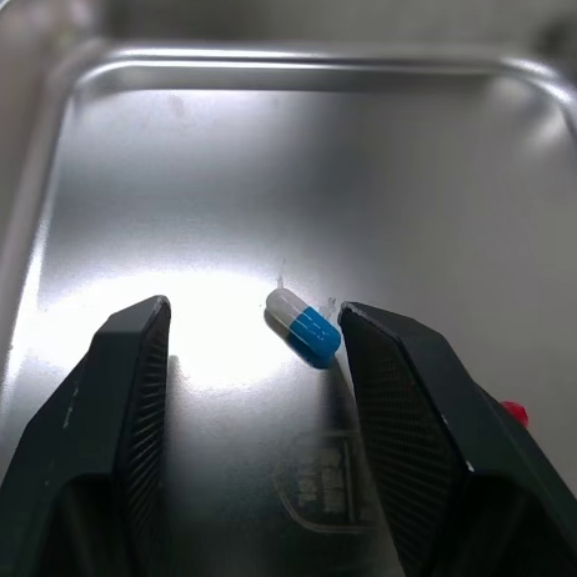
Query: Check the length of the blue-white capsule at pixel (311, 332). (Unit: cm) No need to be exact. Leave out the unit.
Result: 2
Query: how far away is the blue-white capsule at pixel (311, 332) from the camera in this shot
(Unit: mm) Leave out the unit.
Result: 105
